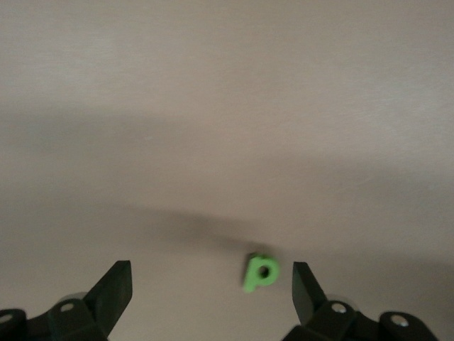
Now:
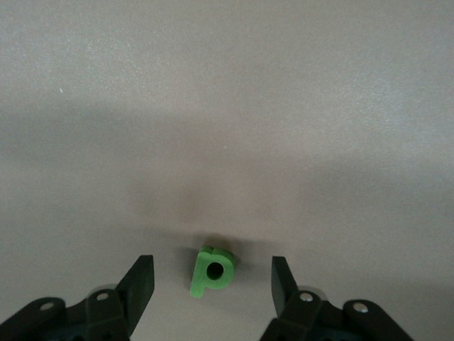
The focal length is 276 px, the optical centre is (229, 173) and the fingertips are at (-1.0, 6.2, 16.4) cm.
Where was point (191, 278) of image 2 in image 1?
[242, 279]
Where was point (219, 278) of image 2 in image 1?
[267, 277]
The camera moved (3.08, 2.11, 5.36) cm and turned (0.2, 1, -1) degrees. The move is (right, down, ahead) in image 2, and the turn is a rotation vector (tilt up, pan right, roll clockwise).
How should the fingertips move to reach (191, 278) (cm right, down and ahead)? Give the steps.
Match in image 1: (242, 279)
Lens distortion: small
Corrected for the turn = (242, 279) rotated by (-0.2, -1, 1) degrees = (235, 280)
Disparity in x = 235 − 191 = 44 px
Pixels from centre = 235 − 229 = 6 px
Depth = (focal length × move right − pixels from centre × move ahead) ÷ disparity = (276 × 3.08 − 6 × 5.36) ÷ 44 = (850.08 − 32.16) ÷ 44 = 817.92 ÷ 44 = 18.6 cm
Right of the camera = (x − centre x) × depth ÷ focal length = (191 − 229) × 18.6 ÷ 276 = -2.6 cm
Down from the camera = (y − centre y) × depth ÷ focal length = (278 − 173) × 18.6 ÷ 276 = 7.1 cm
Offset = (right, down, depth) − fingertips = (-2.6, 7.1, 18.6) − (-1.0, 6.2, 16.4) = (-1.6, 0.9, 2.2) cm
Between the fingers? no
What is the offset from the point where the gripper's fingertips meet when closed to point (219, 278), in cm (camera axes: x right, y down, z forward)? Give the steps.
Match in image 1: (267, 277)
Lens distortion: small
Corrected for the turn = (267, 277) rotated by (-0.2, -1, 1) degrees = (260, 278)
Disparity in x = 260 − 219 = 41 px
Pixels from centre = 260 − 229 = 31 px
Depth = (focal length × move right − pixels from centre × move ahead) ÷ disparity = (276 × 3.08 − 31 × 5.36) ÷ 41 = (850.08 − 166.16) ÷ 41 = 683.92 ÷ 41 = 16.7 cm
Right of the camera = (x − centre x) × depth ÷ focal length = (219 − 229) × 16.7 ÷ 276 = -0.6 cm
Down from the camera = (y − centre y) × depth ÷ focal length = (278 − 173) × 16.7 ÷ 276 = 6.4 cm
Offset = (right, down, depth) − fingertips = (-0.6, 6.4, 16.7) − (-1.0, 6.2, 16.4) = (0.4, 0.2, 0.3) cm
Between the fingers? yes
